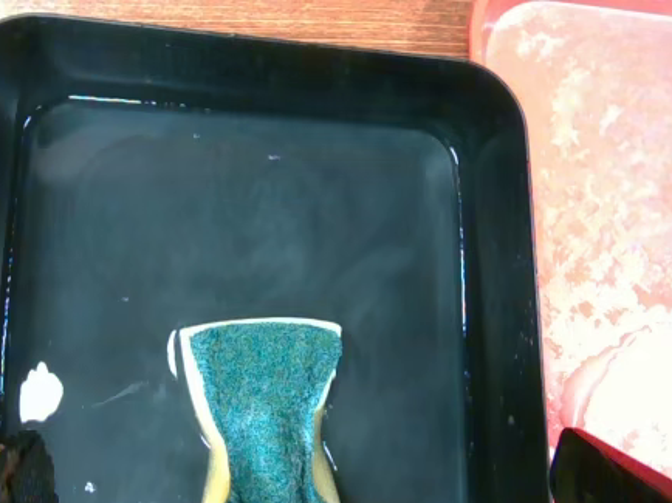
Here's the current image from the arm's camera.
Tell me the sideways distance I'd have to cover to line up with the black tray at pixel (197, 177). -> Left: 4.0 centimeters
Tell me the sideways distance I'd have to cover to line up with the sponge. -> Left: 1.3 centimeters
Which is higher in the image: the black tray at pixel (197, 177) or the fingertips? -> The black tray at pixel (197, 177)
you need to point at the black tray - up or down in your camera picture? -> Up
